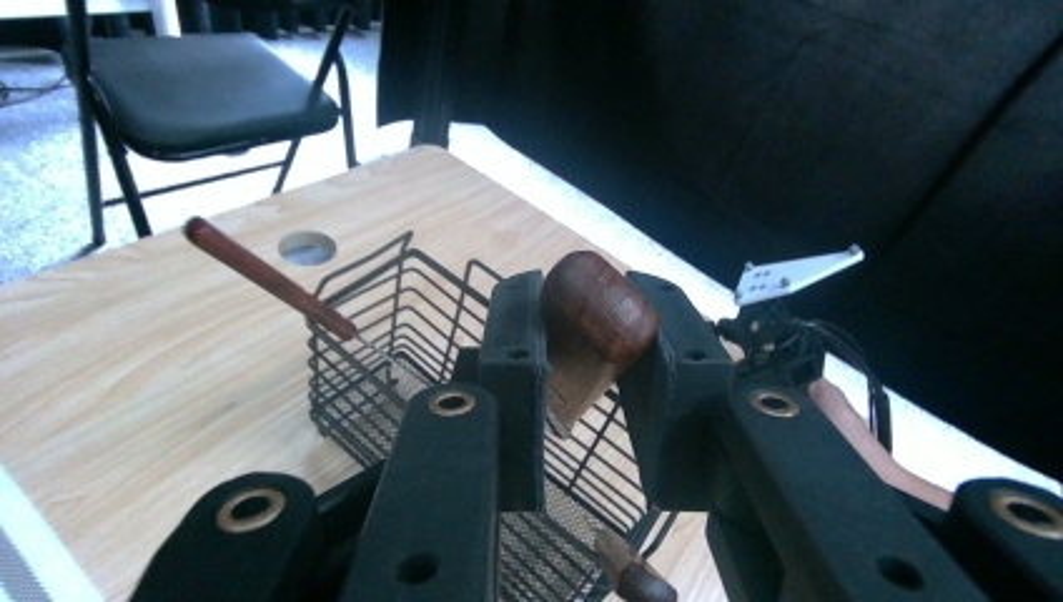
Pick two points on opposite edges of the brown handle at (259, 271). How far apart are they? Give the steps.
Actual span ≈ 9.6 cm
Endpoints: (187, 223), (354, 335)
Span in pixels = sqrt((354 - 187)^2 + (335 - 223)^2) = 201 px
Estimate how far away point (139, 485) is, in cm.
31.6
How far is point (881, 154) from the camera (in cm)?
107.4
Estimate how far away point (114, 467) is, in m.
0.319
